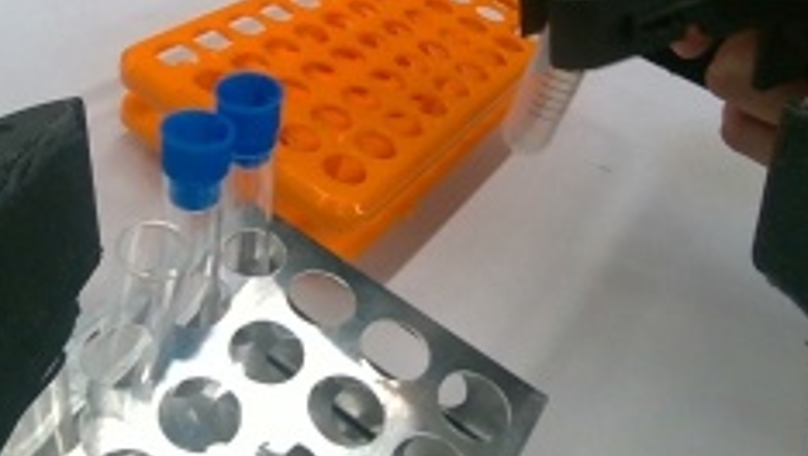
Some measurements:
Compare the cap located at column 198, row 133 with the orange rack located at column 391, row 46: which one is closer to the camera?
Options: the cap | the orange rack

the cap

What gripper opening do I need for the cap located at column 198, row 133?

1.4 cm

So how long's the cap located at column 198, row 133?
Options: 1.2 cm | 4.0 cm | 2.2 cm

2.2 cm

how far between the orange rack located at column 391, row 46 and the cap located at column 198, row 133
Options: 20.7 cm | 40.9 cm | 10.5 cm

20.7 cm

